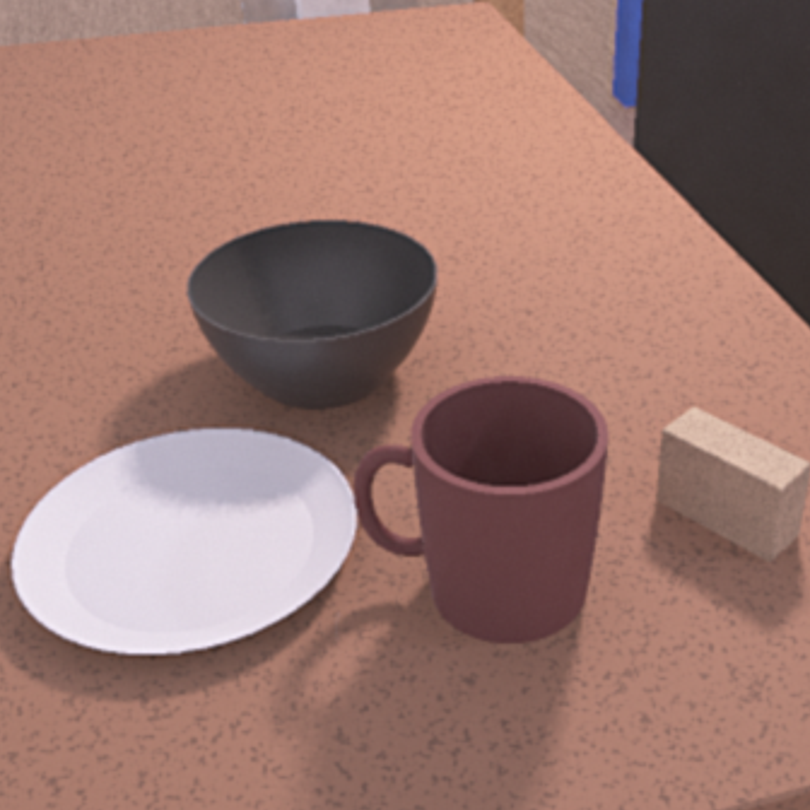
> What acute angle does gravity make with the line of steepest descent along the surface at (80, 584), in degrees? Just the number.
89
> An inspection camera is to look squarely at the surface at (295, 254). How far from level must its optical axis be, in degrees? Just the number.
17
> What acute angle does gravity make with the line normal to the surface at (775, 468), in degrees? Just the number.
1
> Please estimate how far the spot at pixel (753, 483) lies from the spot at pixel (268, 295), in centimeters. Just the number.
36.9
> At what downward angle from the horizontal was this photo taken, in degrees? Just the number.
35
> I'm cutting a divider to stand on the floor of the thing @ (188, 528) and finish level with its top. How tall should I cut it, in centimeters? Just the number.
1.1
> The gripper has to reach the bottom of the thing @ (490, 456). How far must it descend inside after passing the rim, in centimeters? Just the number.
9.4
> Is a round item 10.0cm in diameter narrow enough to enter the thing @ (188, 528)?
Yes
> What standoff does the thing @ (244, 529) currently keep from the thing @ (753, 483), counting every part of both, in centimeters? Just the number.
17.1
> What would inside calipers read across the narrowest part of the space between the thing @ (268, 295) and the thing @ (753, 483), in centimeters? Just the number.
17.0
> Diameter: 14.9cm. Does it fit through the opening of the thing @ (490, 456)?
No
